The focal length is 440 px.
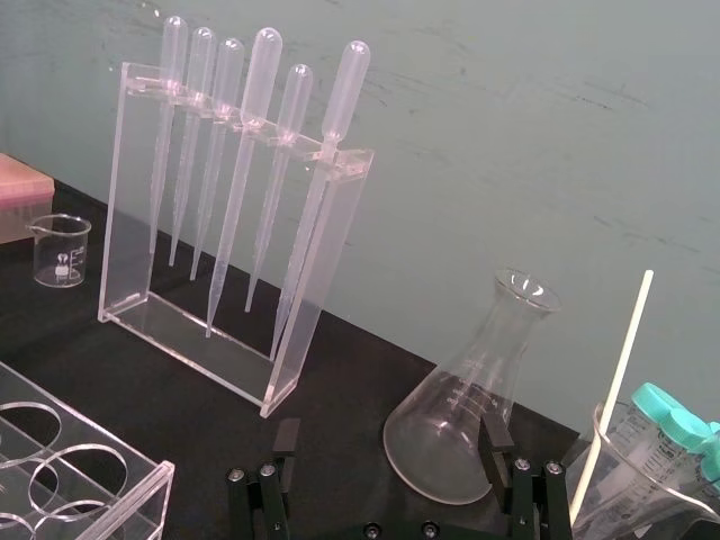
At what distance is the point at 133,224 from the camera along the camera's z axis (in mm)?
316

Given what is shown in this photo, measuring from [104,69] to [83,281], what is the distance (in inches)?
22.93

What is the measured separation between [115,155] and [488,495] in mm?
339

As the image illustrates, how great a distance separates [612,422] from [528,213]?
37.1 centimetres

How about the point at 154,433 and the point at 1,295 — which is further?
the point at 1,295

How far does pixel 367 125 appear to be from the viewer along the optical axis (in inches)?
25.26

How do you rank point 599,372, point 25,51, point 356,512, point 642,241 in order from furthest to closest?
point 25,51, point 599,372, point 642,241, point 356,512

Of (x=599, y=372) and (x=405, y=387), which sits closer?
(x=405, y=387)

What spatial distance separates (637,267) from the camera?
22.72 inches

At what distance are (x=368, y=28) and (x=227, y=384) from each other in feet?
1.685

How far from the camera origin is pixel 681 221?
1.786 feet

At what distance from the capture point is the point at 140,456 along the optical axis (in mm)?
174

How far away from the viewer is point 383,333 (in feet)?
2.428

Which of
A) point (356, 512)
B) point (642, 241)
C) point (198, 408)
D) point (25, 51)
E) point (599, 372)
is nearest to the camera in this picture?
point (356, 512)

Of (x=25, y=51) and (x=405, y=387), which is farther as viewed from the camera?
(x=25, y=51)

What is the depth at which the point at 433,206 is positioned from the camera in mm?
646

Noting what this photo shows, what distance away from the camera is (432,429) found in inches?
11.17

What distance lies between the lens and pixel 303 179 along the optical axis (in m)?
0.692

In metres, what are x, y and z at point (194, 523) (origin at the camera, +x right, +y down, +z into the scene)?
(-0.089, 0.129, 0.229)

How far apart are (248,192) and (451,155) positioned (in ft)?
1.037

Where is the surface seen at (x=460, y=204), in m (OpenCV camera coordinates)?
(0.137, -0.104, 0.631)

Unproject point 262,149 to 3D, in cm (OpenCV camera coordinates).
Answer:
(-15.5, -19.6, 67.5)

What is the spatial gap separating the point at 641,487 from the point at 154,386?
305mm
